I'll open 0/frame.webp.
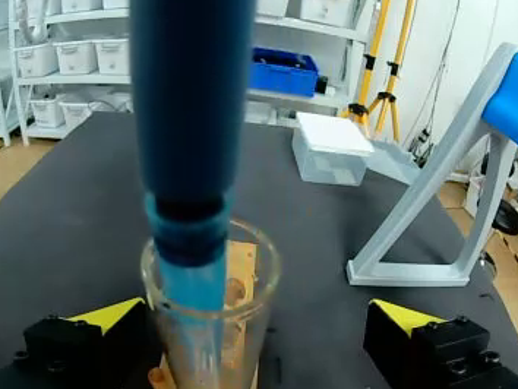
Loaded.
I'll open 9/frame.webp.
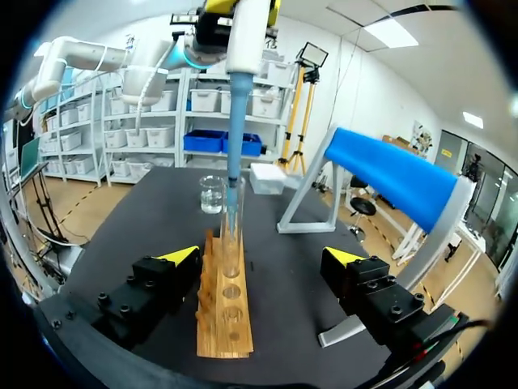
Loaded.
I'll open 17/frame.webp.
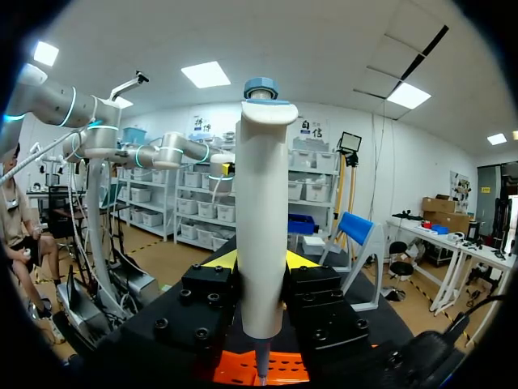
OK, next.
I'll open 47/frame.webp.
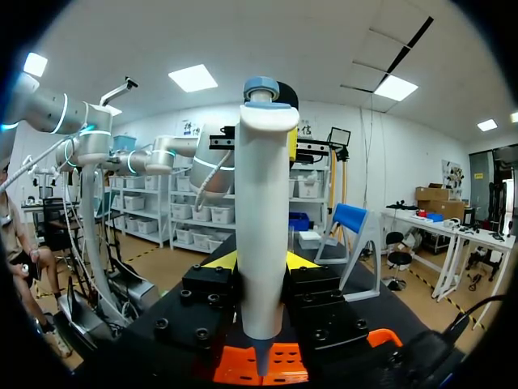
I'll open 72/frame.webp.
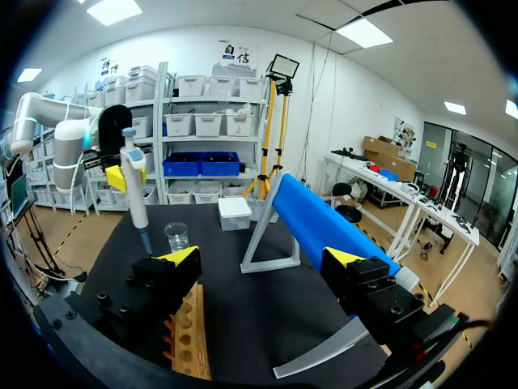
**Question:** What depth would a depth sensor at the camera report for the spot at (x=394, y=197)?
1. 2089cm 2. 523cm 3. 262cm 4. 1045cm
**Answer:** 3.

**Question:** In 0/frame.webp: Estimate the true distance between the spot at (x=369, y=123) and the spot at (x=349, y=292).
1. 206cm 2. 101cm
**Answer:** 1.

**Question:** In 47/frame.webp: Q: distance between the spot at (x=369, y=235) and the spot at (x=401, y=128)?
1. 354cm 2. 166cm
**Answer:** 1.

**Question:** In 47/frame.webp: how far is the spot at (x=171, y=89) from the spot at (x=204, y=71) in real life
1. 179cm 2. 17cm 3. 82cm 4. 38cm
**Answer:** 3.

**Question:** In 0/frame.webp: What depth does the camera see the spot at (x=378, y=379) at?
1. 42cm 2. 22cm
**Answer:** 2.

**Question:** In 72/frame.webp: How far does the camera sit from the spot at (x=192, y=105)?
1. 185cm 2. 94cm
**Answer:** 1.

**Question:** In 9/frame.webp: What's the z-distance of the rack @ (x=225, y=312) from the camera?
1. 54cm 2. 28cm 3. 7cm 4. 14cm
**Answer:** 4.

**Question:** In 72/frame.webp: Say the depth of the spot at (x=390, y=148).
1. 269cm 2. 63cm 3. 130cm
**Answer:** 1.

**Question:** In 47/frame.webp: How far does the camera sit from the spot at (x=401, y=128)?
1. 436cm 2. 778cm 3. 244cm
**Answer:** 3.

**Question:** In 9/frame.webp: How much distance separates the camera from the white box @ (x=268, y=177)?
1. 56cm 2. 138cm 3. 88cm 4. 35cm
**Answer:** 1.

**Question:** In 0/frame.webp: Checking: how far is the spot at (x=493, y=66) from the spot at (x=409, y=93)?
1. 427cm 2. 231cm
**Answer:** 2.

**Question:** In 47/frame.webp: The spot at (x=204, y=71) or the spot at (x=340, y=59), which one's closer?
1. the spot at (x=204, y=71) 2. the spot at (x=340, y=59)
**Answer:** 2.

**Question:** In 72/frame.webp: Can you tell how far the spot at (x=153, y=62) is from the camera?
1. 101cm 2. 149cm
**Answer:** 2.

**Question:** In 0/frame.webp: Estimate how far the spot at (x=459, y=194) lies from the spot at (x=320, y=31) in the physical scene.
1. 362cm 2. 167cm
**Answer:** 2.

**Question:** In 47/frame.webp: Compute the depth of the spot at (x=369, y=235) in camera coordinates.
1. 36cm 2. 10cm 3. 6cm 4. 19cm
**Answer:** 1.

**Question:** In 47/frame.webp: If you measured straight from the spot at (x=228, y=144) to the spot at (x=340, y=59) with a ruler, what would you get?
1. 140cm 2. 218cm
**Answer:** 2.

